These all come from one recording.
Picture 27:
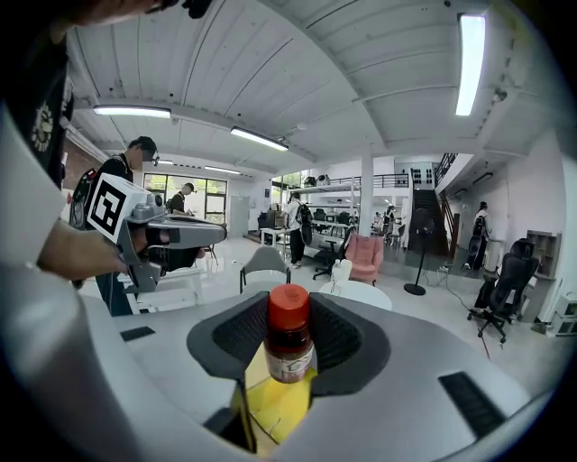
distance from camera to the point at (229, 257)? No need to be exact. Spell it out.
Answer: Eleven feet.
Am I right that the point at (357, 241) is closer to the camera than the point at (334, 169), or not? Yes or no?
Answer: Yes.
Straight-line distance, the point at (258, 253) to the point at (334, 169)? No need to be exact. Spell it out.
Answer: Eighteen feet.
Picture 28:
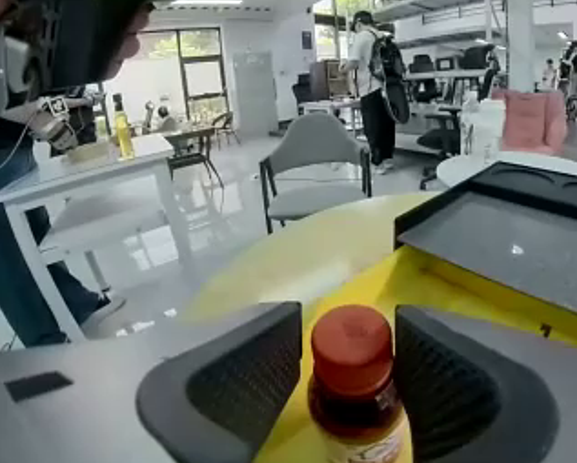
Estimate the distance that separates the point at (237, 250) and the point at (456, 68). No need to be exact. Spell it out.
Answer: Nine feet.
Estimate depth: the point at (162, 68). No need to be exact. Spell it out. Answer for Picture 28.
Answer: Seventeen feet.
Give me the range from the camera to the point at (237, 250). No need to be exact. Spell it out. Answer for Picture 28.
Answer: Seven feet.
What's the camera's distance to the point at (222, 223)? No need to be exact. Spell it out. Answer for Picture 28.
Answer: Eight feet.
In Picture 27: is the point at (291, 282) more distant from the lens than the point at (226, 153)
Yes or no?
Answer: No.
